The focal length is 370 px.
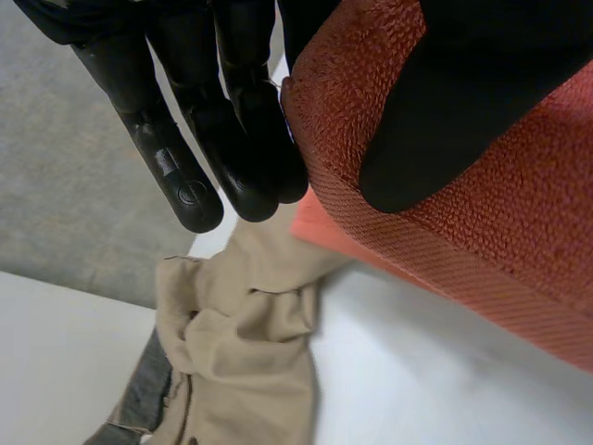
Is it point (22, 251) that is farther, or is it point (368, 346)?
point (22, 251)

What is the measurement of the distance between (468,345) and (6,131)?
0.651 meters

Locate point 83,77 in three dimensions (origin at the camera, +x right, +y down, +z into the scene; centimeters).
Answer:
(-32.6, -22.7, 55.1)

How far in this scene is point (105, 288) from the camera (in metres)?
0.649

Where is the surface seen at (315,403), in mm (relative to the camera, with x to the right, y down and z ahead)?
(13, 123, 250)

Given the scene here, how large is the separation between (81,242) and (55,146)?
0.529 feet

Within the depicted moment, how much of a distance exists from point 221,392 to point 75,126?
490 millimetres

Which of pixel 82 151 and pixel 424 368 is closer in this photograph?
pixel 424 368

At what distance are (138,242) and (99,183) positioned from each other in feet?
0.397

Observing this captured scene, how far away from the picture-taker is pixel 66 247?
605 mm

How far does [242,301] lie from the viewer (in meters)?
0.296

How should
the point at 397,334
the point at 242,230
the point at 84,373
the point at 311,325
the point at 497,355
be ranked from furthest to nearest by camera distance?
the point at 84,373 > the point at 242,230 > the point at 311,325 > the point at 397,334 > the point at 497,355

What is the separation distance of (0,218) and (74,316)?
7.42 inches

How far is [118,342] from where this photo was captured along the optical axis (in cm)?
56.2

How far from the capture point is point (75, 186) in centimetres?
58.6

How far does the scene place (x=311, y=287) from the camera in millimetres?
283

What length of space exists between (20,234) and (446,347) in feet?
2.113

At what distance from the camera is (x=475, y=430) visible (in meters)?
0.167

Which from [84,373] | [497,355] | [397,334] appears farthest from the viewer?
[84,373]

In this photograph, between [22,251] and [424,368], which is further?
[22,251]

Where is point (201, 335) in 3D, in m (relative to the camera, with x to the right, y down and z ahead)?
(-0.083, 0.094, 0.313)

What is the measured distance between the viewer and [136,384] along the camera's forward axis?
16.96 inches

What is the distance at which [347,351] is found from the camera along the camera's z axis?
0.810 ft
